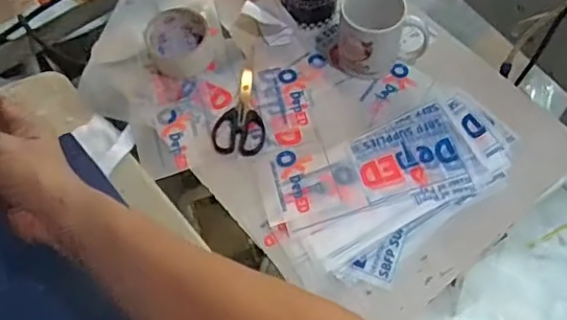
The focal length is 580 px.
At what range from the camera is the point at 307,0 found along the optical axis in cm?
76.2

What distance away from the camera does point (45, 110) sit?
75.5 centimetres

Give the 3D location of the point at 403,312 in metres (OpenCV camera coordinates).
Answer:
(0.131, 0.165, 0.622)

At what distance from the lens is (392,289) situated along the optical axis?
24.78 inches

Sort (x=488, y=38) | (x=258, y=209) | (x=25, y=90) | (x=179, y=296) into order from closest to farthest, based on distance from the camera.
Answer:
(x=179, y=296) < (x=258, y=209) < (x=25, y=90) < (x=488, y=38)

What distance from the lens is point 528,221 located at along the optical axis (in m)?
1.414

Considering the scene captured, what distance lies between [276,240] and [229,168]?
4.37 inches

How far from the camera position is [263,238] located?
26.04 inches

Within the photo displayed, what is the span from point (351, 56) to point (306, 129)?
10.9 cm

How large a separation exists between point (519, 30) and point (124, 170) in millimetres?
598

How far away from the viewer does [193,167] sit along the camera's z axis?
713 mm

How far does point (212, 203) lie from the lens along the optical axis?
0.694 m

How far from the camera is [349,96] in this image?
0.752 metres

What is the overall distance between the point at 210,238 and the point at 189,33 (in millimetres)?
285

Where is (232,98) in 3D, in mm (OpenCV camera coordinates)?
(-66, -79, 756)

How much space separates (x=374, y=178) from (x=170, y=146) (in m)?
0.254

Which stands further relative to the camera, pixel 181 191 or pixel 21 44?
pixel 21 44

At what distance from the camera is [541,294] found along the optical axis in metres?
1.353

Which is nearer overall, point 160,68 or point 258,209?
point 258,209

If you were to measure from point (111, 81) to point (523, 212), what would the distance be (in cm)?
107.0

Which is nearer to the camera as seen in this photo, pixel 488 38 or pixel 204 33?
pixel 204 33

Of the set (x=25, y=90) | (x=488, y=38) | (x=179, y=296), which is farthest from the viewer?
(x=488, y=38)

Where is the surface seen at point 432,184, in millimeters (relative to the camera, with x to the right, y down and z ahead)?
(176, 29, 675)
